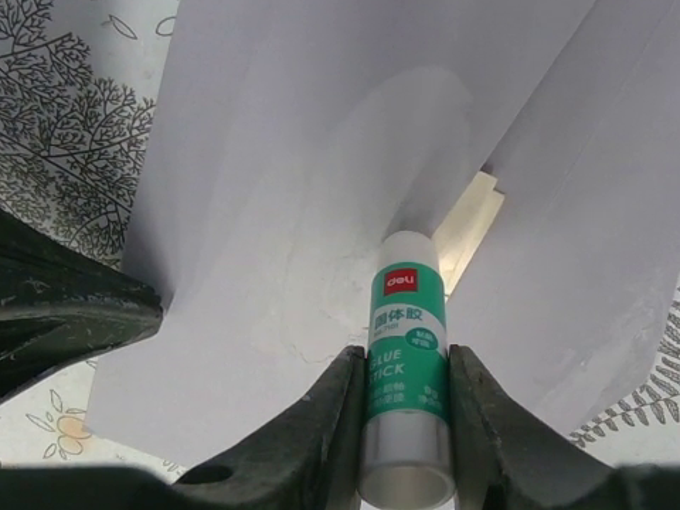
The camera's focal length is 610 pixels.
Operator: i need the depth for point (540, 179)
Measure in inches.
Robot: 6.5
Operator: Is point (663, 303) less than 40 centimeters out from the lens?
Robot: yes
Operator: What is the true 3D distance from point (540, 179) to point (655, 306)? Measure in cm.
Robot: 5.6
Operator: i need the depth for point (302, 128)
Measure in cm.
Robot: 17.1
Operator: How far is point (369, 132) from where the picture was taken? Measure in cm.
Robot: 16.8
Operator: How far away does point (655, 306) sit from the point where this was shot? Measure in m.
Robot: 0.177
